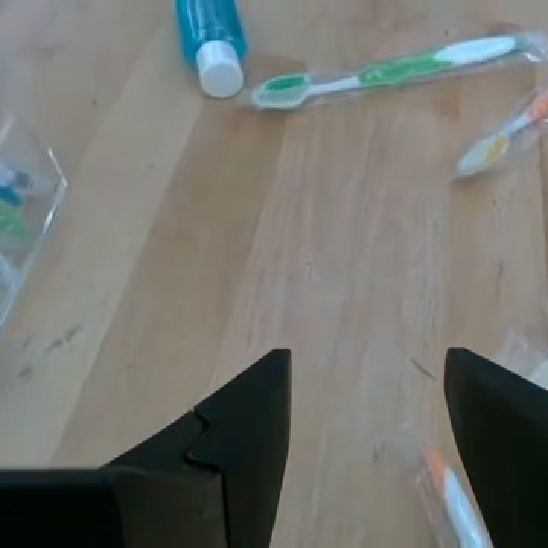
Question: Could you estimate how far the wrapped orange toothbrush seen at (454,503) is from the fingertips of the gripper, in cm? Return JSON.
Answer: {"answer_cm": 9.5}

